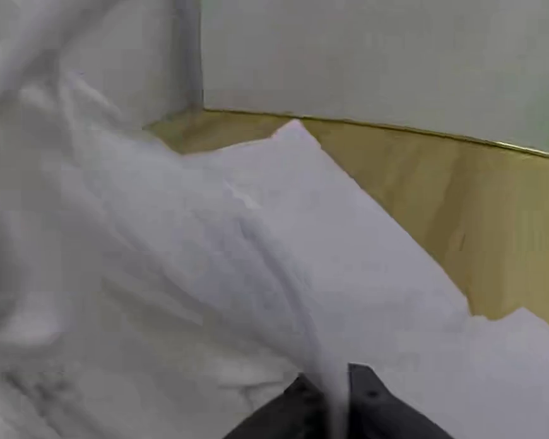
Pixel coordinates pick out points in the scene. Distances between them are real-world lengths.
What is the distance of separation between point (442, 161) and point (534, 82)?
0.667 ft

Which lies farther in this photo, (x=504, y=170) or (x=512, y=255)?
(x=504, y=170)

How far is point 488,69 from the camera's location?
44.9 centimetres

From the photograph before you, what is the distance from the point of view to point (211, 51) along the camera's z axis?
0.704 m

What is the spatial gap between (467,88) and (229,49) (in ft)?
1.528

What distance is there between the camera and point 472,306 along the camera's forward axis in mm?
246

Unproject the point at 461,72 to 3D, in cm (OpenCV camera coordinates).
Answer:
(28.4, -23.2, 47.5)

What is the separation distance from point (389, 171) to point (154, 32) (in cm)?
57.1

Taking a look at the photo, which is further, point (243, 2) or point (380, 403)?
point (243, 2)

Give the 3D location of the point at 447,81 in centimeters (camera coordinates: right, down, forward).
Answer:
(26.7, -22.2, 49.3)

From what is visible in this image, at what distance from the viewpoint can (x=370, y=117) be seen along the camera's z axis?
0.589 metres

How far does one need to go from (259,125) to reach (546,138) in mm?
502

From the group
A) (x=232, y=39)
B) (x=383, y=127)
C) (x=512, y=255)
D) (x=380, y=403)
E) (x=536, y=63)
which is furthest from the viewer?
(x=232, y=39)

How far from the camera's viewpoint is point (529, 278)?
25.7 cm

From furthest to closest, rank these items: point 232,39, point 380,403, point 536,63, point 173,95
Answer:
point 173,95 → point 232,39 → point 536,63 → point 380,403

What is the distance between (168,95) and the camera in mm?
759

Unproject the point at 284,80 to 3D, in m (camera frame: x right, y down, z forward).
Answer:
(0.012, -0.262, 0.647)

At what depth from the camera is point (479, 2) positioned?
41.3 cm

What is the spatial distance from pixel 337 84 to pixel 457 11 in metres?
0.240

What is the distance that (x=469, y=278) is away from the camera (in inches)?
10.71

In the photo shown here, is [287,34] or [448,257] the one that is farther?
[287,34]

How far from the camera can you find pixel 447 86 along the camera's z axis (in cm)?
49.6

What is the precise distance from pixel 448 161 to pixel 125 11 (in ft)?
2.134
